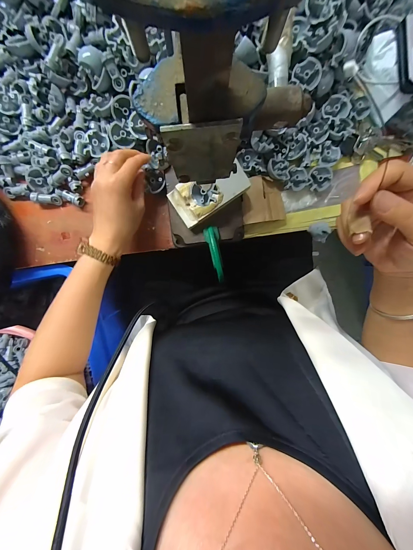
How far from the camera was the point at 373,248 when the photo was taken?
232mm

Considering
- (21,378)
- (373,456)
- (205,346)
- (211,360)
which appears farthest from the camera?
(21,378)

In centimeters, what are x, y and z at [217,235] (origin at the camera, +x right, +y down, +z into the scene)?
(1.6, -6.0, 34.0)

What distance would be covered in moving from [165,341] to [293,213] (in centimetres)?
28.2

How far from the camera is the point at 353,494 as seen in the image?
0.138 metres

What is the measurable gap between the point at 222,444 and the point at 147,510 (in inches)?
2.34

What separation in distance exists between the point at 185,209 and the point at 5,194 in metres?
0.301

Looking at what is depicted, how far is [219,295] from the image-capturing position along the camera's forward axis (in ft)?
1.491

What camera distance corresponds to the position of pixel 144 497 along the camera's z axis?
14.9 centimetres

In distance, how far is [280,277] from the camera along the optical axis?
0.448 m

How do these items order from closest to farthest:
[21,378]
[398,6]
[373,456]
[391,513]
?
1. [391,513]
2. [373,456]
3. [21,378]
4. [398,6]

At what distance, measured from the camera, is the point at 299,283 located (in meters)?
0.432

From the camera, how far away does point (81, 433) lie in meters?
0.169

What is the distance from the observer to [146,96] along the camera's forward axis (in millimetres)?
138

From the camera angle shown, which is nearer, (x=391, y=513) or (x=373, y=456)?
(x=391, y=513)

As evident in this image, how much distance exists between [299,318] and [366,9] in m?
0.451

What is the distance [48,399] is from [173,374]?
0.158 m

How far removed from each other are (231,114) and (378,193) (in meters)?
0.127

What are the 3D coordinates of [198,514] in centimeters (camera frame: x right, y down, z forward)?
(-0.5, 14.5, 13.7)

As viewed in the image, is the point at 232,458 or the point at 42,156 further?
the point at 42,156

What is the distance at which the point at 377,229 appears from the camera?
0.741 feet

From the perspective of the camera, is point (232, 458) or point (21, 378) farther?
point (21, 378)

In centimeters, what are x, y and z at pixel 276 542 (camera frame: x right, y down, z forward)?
(3.8, 14.5, 12.3)
